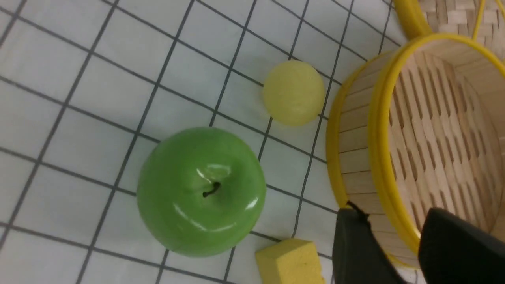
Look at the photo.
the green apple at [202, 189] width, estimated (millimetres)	76
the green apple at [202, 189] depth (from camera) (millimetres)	197
